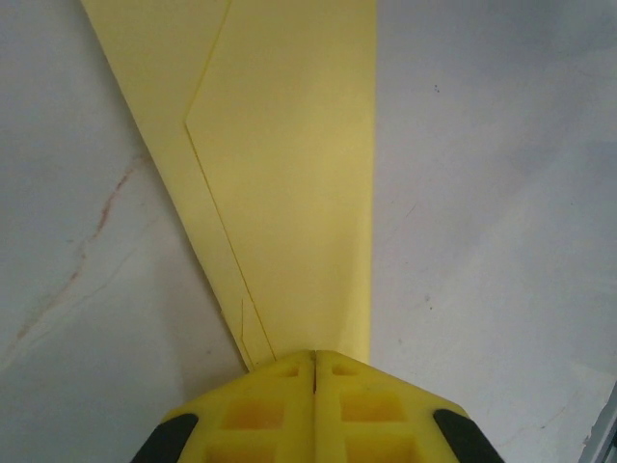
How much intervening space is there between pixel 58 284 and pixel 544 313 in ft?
0.56

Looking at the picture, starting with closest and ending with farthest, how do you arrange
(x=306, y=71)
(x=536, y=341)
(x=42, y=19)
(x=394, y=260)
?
1. (x=42, y=19)
2. (x=306, y=71)
3. (x=394, y=260)
4. (x=536, y=341)

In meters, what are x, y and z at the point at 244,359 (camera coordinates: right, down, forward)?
(-0.014, 0.028, 0.084)

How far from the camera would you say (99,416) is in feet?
0.23

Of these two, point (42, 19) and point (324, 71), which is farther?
point (324, 71)

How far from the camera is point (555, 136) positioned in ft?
0.48

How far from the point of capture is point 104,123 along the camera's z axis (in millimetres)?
66

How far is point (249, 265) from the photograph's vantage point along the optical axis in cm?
8.2

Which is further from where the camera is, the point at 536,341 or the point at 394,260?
the point at 536,341

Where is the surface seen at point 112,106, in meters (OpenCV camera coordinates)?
(-0.034, -0.022, 0.066)

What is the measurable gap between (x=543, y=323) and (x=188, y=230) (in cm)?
15.3

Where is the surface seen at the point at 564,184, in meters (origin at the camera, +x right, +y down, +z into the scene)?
(0.106, -0.019, 0.155)

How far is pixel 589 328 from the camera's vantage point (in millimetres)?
183

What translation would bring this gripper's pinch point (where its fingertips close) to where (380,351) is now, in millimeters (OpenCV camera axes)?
(19, -1, 14)

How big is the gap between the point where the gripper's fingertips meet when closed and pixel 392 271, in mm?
35

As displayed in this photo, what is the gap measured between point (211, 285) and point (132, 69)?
0.04m

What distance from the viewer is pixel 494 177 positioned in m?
0.13

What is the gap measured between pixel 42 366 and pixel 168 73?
0.183ft

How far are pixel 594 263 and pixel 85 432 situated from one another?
0.688ft

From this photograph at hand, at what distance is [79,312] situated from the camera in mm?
66

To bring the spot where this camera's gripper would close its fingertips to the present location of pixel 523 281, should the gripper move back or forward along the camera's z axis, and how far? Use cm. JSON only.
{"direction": "forward", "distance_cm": 5.2}

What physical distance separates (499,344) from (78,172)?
0.475 ft

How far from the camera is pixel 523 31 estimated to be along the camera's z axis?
0.423ft

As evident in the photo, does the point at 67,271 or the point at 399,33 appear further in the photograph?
the point at 399,33

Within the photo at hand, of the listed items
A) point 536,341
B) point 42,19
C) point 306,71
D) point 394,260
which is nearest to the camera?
point 42,19

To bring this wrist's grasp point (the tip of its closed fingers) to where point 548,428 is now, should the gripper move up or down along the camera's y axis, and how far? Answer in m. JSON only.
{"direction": "down", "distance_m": 0.055}

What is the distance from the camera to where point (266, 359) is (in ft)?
0.28
